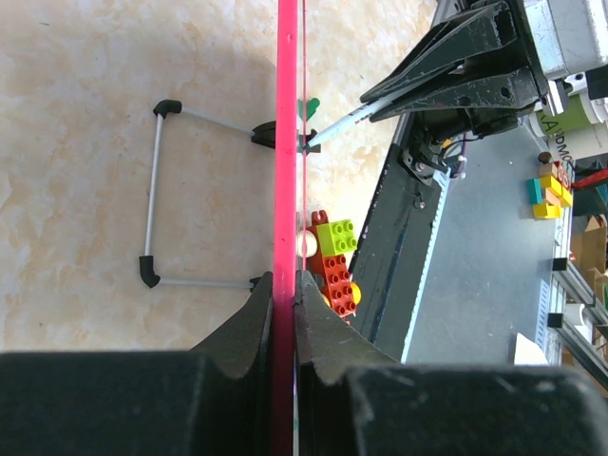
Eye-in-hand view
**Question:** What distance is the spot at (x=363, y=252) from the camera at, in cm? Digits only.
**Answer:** 48.9

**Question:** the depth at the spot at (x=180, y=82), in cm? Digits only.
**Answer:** 35.9

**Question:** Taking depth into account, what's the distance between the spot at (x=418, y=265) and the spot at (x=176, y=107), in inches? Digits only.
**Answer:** 14.4

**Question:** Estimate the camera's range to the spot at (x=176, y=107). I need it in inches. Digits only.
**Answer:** 13.7

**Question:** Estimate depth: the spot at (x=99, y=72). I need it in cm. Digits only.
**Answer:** 31.3

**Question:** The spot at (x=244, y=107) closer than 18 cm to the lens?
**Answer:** No.

